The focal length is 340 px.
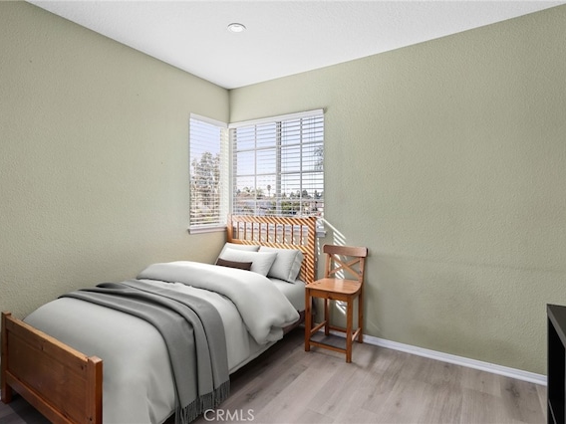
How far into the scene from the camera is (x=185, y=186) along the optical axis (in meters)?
3.62

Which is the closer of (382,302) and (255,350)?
(255,350)

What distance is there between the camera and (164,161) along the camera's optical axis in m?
3.39

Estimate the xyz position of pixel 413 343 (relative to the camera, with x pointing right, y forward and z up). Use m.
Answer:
(1.16, 2.97, -1.17)

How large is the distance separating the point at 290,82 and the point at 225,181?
141cm

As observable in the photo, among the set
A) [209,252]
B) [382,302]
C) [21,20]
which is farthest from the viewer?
[209,252]

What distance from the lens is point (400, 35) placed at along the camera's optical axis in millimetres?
2768

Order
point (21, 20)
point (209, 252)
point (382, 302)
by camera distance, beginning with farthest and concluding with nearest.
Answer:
point (209, 252)
point (382, 302)
point (21, 20)

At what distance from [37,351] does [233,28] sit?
2.57m

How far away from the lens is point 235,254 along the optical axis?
352 centimetres

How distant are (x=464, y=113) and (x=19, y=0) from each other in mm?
3388

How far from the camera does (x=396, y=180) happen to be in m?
3.03

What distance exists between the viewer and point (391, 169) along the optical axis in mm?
3053

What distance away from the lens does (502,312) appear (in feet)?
8.49

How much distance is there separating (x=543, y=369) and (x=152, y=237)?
11.2 feet

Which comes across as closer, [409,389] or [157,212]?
[409,389]

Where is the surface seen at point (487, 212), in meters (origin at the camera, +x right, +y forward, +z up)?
(1.62, 2.63, 0.00)

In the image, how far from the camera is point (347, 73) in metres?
3.28

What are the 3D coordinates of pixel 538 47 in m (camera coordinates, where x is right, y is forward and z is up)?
(1.88, 2.43, 1.21)

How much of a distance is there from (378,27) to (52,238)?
9.77 ft

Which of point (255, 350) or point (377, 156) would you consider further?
point (377, 156)

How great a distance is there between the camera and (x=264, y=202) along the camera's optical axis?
13.0 feet

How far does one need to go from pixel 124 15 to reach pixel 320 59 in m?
1.69
